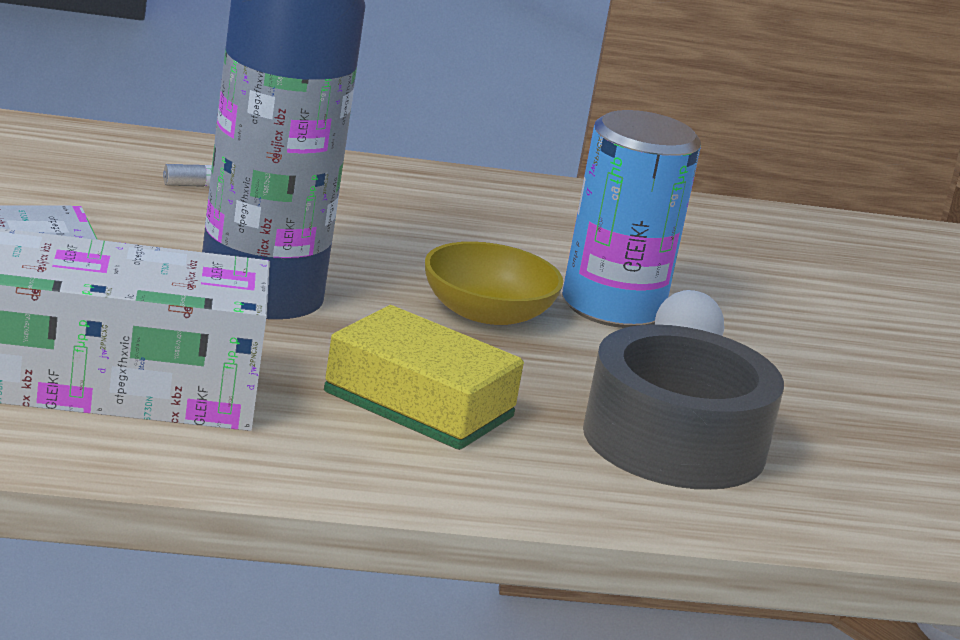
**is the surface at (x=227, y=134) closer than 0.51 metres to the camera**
no

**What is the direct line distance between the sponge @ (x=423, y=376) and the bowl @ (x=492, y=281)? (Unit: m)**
0.21 metres

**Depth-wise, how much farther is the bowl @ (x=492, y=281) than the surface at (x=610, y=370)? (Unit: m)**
0.18 metres

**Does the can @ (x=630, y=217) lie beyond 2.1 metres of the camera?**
no

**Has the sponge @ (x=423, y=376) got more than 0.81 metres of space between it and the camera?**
yes

